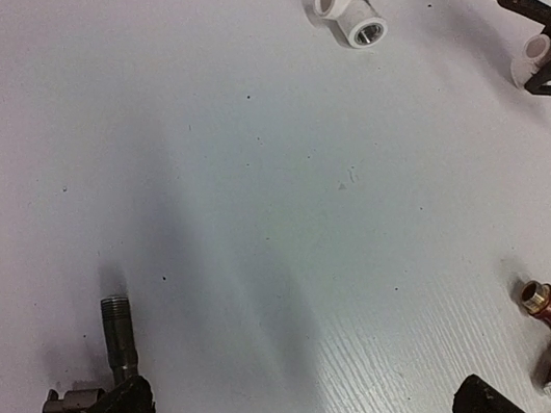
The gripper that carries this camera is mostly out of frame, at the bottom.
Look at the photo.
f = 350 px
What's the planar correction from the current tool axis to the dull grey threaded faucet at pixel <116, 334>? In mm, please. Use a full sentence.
In the tool frame, pointing the fingers straight at the dull grey threaded faucet at pixel <116, 334> calls for a shift of 116 mm left and 57 mm down.
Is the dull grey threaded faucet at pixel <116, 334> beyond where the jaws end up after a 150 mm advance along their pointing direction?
No
